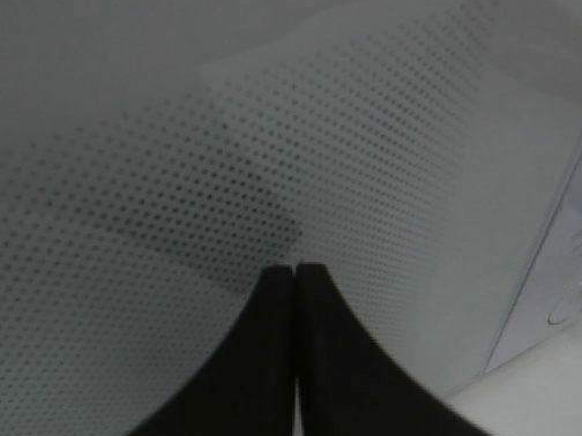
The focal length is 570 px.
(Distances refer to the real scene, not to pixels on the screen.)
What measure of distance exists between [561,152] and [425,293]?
61 mm

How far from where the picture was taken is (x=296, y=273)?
0.114 metres

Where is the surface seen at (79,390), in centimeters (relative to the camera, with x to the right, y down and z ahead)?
(-4.6, 3.7, 12.7)

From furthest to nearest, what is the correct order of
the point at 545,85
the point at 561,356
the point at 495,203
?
the point at 561,356 > the point at 495,203 > the point at 545,85

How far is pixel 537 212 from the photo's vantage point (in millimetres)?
192

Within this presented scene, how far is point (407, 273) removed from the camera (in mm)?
173

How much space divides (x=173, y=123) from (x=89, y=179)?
0.057ft

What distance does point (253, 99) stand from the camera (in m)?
0.107

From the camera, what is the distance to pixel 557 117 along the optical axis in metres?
0.164

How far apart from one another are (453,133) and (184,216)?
0.073m

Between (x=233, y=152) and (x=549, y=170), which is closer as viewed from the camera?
(x=233, y=152)

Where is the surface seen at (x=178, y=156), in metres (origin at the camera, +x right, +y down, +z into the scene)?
(-0.021, -0.012, 0.106)

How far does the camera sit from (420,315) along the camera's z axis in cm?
19.4

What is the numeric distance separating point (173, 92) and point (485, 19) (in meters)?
0.074

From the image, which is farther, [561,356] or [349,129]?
[561,356]

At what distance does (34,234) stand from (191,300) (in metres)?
0.040

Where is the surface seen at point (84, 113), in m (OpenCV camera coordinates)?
(-0.033, -0.017, 0.092)

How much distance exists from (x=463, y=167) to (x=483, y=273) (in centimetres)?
5.8

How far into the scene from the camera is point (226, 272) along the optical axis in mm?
130

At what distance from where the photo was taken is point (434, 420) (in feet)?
0.223

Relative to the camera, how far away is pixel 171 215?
4.44 inches

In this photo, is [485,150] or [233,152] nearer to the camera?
[233,152]

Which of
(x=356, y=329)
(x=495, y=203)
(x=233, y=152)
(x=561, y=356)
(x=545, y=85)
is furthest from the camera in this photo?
(x=561, y=356)
